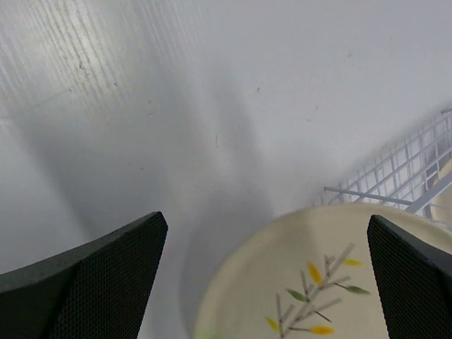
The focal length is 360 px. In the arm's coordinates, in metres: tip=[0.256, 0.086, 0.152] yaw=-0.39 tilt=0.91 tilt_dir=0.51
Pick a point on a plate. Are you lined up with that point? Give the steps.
Plate: at (291, 322)
Going straight down, the gripper lands at: (149, 165)
Offset right in the picture ≈ 0.045 m
Offset up in the picture ≈ -0.085 m
Picture right, in the arm's axes = (cos(yaw), sin(yaw)) = (cos(-0.39), sin(-0.39)) = (0.925, -0.380)
Picture up, in the arm's axes = (-sin(yaw), cos(yaw)) = (0.380, 0.925)
Move = offset right × picture right + offset up × picture up = 0.045 × (0.925, -0.380) + (-0.085) × (0.380, 0.925) = (0.009, -0.096) m
New position = tip + move = (0.256, 0.086) + (0.009, -0.096) = (0.265, -0.010) m
Distance to move = √(0.009² + (-0.096)²) = 0.096 m
Lined up (within 0.02 m)? 0.096 ≥ 0.02, so no
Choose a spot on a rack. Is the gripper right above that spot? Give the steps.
Rack: at (403, 178)
Going straight down, the gripper lands at: (149, 165)
Offset right in the picture ≈ 0.323 m
Offset up in the picture ≈ -0.051 m
Picture right, in the arm's axes = (cos(yaw), sin(yaw)) = (cos(-0.39), sin(-0.39)) = (0.925, -0.380)
Picture up, in the arm's axes = (-sin(yaw), cos(yaw)) = (0.380, 0.925)
Move = offset right × picture right + offset up × picture up = 0.323 × (0.925, -0.380) + (-0.051) × (0.380, 0.925) = (0.279, -0.170) m
New position = tip + move = (0.256, 0.086) + (0.279, -0.170) = (0.535, -0.084) m
Distance to move = √(0.279² + (-0.170)²) = 0.327 m
Lined up (within 0.02 m)? 0.327 ≥ 0.02, so no
